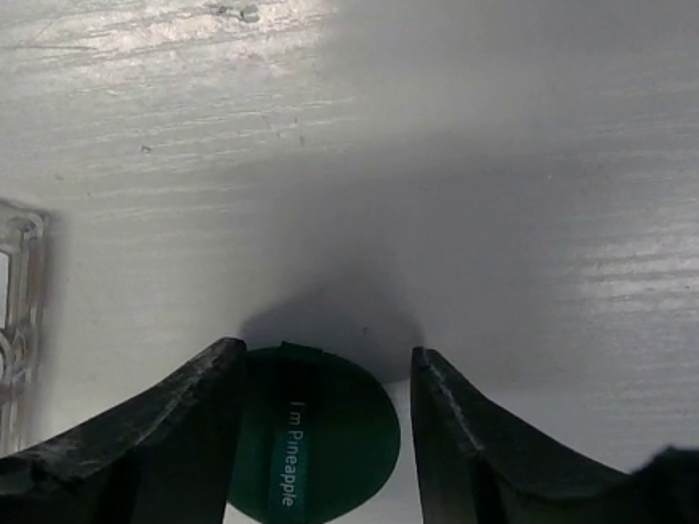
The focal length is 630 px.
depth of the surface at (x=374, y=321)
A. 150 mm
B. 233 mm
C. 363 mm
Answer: A
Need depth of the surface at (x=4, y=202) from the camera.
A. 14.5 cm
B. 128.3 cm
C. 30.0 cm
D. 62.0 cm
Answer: A
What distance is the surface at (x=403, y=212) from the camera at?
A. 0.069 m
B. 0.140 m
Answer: B
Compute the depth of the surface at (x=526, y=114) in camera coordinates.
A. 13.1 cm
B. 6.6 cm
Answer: A
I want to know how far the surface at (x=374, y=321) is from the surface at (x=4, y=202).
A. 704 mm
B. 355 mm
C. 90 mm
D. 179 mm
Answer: C
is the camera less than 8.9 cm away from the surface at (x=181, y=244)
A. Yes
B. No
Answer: B
